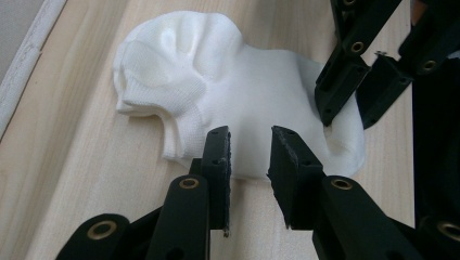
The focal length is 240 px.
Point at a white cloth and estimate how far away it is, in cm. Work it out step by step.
Pixel: (193, 78)
Edges: (114, 70), (361, 124)
Span in the image = sqrt((361 - 114)^2 + (124 - 70)^2) = 253 px
Actual span: about 14.7 cm
Distance from the camera = focal length * actual span / span in the image = 240 * 14.7 / 253 = 13.9 cm
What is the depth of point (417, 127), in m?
0.25
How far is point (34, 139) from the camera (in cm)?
13.2
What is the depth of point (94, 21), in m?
0.15
